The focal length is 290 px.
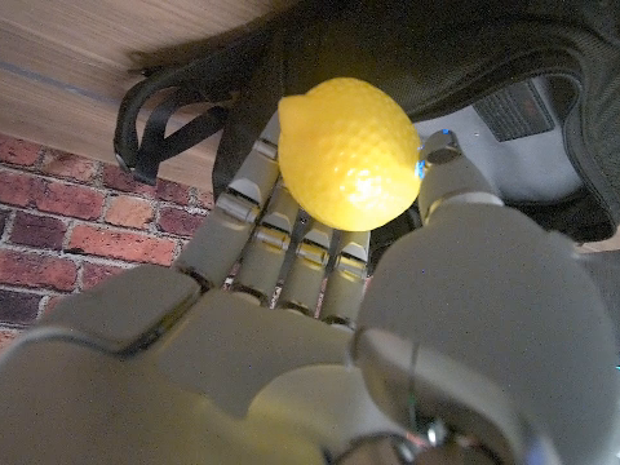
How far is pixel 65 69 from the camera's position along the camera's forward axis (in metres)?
0.363

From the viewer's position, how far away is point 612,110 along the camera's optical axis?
0.568 ft

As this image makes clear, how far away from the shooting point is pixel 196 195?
69.7cm

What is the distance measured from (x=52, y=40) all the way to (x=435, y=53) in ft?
1.307

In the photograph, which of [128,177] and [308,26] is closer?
[308,26]

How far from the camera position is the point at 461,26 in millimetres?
135

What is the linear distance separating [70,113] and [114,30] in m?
0.233

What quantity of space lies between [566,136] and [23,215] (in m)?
0.818

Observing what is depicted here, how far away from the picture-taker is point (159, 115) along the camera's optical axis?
37.8cm

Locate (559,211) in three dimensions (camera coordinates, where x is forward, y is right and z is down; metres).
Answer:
(0.308, 0.276, -0.022)

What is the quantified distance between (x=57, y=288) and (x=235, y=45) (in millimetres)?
586

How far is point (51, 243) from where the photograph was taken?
23.00 inches

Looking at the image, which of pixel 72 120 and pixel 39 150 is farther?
pixel 39 150

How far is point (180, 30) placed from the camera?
284 mm

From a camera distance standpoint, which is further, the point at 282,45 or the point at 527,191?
the point at 527,191

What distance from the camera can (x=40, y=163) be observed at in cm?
59.1

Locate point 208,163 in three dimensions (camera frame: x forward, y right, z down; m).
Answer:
(0.536, -0.185, -0.116)

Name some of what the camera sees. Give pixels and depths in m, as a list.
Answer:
- dimpled yellow ball (348, 153): 0.103 m
- dark backpack (521, 65): 0.122 m
